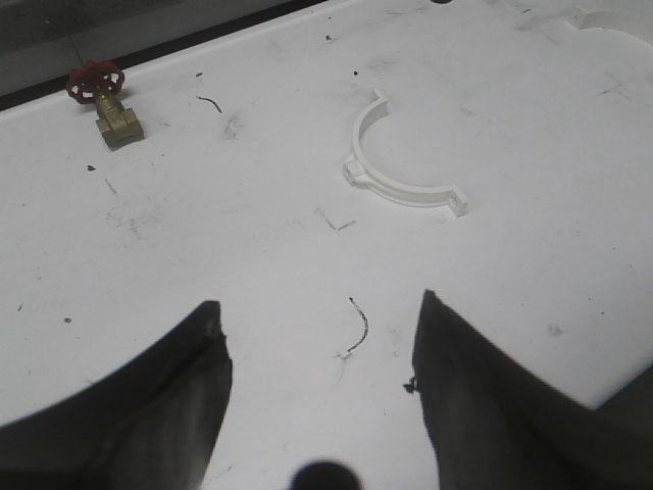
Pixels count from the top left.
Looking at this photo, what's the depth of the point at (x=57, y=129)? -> 46.7 cm.
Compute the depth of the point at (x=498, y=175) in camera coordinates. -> Roughly 44.6 cm from the viewpoint.
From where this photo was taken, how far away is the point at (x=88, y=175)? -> Roughly 43.8 cm.
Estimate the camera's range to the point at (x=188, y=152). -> Somewhere near 45.5 cm.
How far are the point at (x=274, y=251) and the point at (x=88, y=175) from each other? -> Roughly 18.2 cm in a straight line.
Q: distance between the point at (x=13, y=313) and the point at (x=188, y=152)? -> About 18.7 cm apart.
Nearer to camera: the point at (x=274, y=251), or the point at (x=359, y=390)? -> Going with the point at (x=359, y=390).
